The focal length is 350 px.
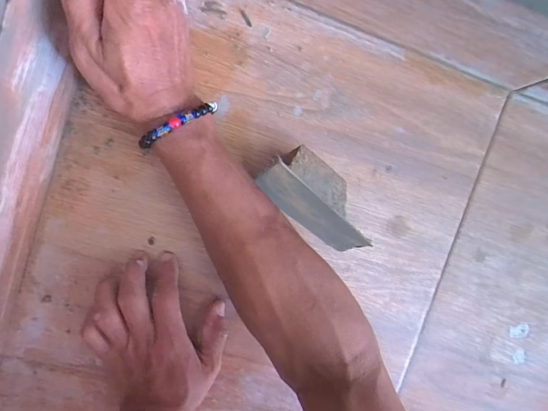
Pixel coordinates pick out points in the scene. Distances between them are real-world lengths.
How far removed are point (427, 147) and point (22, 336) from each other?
410 millimetres

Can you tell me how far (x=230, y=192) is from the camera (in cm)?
25.8

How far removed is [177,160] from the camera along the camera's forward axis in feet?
0.837

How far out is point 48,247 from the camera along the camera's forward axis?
306 millimetres

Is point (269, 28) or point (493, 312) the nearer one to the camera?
point (269, 28)

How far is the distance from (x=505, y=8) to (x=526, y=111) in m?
0.154

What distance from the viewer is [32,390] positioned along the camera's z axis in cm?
31.8

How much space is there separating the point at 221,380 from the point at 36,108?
0.929ft

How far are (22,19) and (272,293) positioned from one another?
0.234 meters

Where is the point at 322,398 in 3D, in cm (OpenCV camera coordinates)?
(3.3, 13.1, 23.7)

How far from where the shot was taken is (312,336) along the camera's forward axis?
0.246 m

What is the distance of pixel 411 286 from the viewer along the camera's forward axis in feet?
1.148

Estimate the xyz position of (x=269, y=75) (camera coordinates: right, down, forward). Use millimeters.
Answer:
(-4, -118, 313)

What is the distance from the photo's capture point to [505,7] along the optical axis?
0.796ft

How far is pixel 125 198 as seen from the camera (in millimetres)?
310

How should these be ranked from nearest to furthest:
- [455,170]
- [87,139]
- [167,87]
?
1. [167,87]
2. [87,139]
3. [455,170]

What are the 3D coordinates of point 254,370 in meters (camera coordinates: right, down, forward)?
(-0.019, 0.163, 0.342)

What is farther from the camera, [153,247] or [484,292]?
[484,292]

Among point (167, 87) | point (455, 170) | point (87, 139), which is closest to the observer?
point (167, 87)

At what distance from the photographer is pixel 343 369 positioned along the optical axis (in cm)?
23.9

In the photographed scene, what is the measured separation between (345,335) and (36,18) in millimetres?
293

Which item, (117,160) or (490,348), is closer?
(117,160)

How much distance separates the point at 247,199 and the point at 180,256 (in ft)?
0.338
